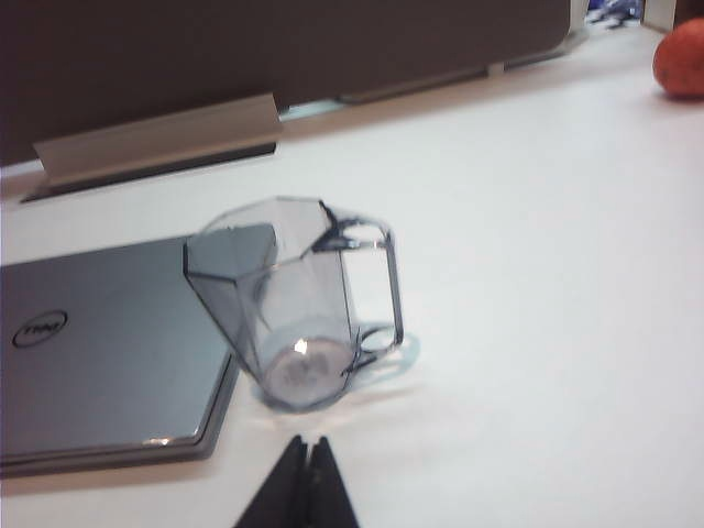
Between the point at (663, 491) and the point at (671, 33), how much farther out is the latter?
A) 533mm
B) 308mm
B) 308mm
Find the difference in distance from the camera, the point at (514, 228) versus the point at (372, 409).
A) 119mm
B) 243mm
A) 119mm
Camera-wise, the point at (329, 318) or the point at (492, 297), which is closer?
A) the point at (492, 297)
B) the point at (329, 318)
B) the point at (329, 318)
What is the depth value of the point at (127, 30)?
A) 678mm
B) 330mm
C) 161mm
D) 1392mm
A) 678mm
